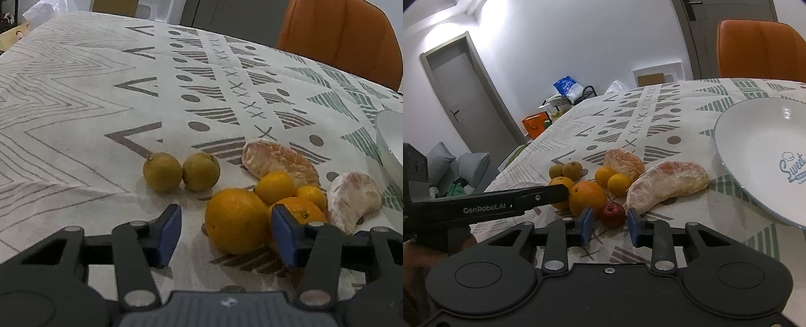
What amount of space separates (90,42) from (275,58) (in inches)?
11.03

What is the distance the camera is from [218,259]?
0.172 meters

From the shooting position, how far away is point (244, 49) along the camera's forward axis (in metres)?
0.442

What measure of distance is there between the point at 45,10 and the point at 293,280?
5.161 feet

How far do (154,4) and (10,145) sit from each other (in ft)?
5.007

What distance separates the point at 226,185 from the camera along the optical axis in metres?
0.220

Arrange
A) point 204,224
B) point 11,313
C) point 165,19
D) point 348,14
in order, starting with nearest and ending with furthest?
point 11,313
point 204,224
point 348,14
point 165,19

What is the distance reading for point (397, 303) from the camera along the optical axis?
5.1 cm

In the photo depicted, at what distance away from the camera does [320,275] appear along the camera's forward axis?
69mm

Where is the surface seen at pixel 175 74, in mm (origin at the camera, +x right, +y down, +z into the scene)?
(-29, -98, 320)

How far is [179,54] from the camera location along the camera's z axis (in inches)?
14.29

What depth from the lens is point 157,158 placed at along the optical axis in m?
0.191

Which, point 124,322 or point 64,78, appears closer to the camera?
point 124,322

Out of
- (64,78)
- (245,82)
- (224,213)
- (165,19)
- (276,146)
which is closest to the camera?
(224,213)

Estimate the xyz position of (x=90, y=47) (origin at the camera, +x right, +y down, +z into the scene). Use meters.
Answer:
(-0.136, -0.136, 0.322)

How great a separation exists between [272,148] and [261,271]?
0.103 m

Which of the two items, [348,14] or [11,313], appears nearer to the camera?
[11,313]

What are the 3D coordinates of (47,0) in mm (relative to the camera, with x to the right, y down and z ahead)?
(-798, -789, 1193)

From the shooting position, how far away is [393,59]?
73.9 cm

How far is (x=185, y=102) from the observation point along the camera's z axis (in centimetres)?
27.5

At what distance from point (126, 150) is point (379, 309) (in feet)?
0.617

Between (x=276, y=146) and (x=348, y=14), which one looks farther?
(x=348, y=14)

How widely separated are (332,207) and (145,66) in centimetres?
23.9
